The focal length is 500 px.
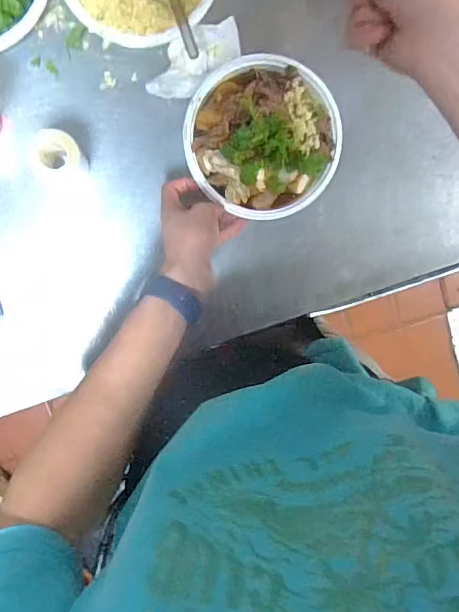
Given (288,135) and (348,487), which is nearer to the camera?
(348,487)

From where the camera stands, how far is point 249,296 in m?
0.637

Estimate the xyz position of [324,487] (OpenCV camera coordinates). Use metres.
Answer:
(0.059, 0.113, 0.317)

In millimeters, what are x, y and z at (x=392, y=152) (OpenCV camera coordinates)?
(200, -190, 637)

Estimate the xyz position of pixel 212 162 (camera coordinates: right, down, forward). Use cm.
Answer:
(-1.9, -15.5, 54.0)

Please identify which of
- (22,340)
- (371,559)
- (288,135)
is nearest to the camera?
(371,559)

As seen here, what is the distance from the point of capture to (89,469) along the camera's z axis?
0.366 meters

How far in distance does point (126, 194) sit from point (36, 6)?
21.3 cm

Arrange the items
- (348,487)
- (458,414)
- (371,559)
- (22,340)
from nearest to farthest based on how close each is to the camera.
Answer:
(371,559)
(348,487)
(458,414)
(22,340)

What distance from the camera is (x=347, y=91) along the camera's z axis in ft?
1.994

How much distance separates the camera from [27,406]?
24.18 inches

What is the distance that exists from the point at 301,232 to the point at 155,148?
21.1 cm

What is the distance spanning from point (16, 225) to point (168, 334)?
10.62 inches

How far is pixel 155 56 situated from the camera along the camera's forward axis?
1.855 feet

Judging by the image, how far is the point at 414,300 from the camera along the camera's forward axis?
1.480 m

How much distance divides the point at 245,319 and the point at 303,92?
26.9 cm

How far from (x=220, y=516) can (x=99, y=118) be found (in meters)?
0.463

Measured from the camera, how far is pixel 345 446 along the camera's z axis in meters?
0.342

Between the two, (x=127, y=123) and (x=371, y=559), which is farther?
(x=127, y=123)

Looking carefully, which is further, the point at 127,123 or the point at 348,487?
the point at 127,123

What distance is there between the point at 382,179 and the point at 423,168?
51 mm

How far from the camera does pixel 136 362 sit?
0.418 metres

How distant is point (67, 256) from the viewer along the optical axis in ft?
1.974
